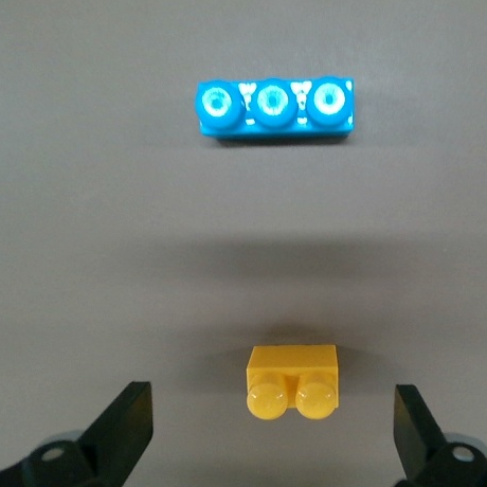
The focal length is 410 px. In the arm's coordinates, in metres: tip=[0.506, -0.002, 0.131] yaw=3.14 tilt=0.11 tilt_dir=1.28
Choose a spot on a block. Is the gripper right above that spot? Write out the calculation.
Block: at (287, 376)
Where the gripper would land: (292, 285)
Gap right in the picture: about -0.003 m
Gap up in the picture: about -0.053 m
Picture right, in the arm's axes = (cos(yaw), sin(yaw)) = (cos(3.14), sin(3.14)) = (-1.000, 0.002)
Picture up, in the arm's axes = (-sin(yaw), cos(yaw)) = (-0.002, -1.000)
Move = gap right * picture right + gap up * picture up = -0.003 * (-1.000, 0.002) + (-0.053) * (-0.002, -1.000) = (0.003, 0.053) m
Goal = tip + move = (0.506, -0.002) + (0.003, 0.053) = (0.509, 0.051) m
Length of the move = sqrt(0.003^2 + 0.053^2) = 0.053 m
Lined up (within 0.02 m)? 0.053 >= 0.02, so no
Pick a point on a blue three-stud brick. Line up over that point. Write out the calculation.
Blue three-stud brick: at (268, 108)
Where the gripper would land: (292, 285)
Gap right in the picture: about -0.008 m
Gap up in the picture: about 0.120 m
Picture right, in the arm's axes = (cos(yaw), sin(yaw)) = (cos(3.14), sin(3.14)) = (-1.000, 0.002)
Picture up, in the arm's axes = (-sin(yaw), cos(yaw)) = (-0.002, -1.000)
Move = gap right * picture right + gap up * picture up = -0.008 * (-1.000, 0.002) + 0.120 * (-0.002, -1.000) = (0.008, -0.120) m
Goal = tip + move = (0.506, -0.002) + (0.008, -0.120) = (0.514, -0.122) m
Length of the move = sqrt(0.008^2 + (-0.120)^2) = 0.120 m
Already lined up (within 0.02 m)? 0.120 >= 0.02, so no
